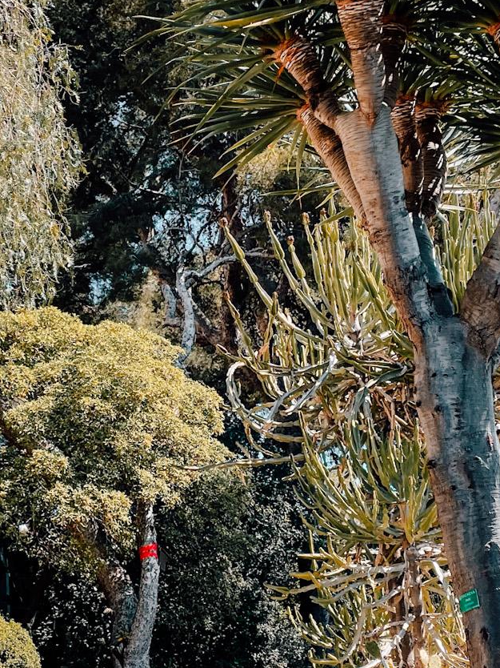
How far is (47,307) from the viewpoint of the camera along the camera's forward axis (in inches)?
719

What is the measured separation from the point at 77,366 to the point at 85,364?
13cm

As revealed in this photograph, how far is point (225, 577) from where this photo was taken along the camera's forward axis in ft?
66.2

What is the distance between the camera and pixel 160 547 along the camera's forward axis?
799 inches

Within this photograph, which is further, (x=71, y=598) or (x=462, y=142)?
(x=71, y=598)

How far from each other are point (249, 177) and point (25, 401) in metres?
7.15

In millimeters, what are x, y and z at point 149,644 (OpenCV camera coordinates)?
(-1662, 5120, 19024)

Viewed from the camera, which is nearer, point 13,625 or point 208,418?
point 13,625

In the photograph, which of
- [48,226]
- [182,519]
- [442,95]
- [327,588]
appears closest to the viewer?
[442,95]

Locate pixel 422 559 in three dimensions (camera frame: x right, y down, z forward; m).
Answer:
(1.24, 1.62, 8.42)

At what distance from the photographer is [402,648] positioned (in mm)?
8824

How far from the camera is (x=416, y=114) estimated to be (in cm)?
748

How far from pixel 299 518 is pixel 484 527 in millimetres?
17824

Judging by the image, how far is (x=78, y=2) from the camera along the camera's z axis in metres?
23.6

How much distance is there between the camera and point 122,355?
1698 cm

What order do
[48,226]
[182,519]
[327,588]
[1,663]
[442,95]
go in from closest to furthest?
[442,95] < [327,588] < [1,663] < [48,226] < [182,519]

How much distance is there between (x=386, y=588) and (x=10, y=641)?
6.96m

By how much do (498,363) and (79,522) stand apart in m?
11.6

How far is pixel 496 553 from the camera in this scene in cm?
596

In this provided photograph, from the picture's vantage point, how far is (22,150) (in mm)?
15264

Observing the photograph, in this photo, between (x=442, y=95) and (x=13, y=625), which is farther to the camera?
(x=13, y=625)

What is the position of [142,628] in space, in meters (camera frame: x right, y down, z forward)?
(-1.74, 4.74, 18.56)

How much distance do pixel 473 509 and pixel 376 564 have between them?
3067 mm
